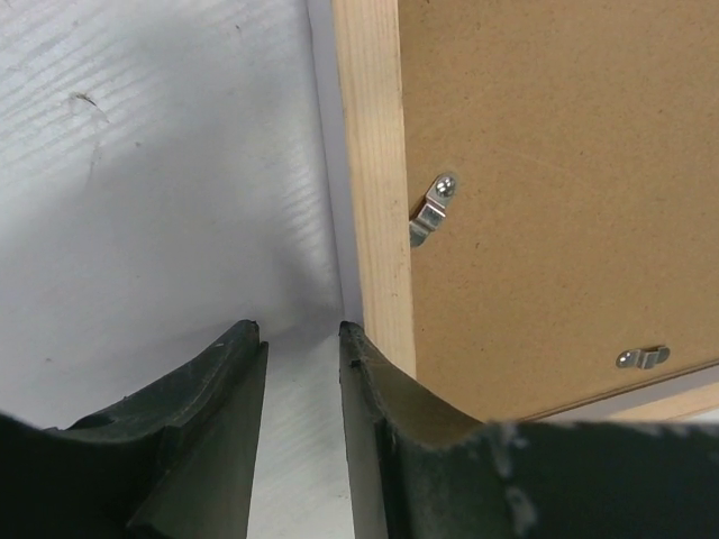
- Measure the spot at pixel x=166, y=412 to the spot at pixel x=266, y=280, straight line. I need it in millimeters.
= 70
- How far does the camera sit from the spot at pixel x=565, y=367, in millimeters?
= 183
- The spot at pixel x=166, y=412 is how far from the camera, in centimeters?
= 7.5
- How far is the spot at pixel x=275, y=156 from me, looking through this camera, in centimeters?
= 13.0
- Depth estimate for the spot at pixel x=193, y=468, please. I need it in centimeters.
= 7.0
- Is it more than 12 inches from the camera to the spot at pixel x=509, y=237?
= no
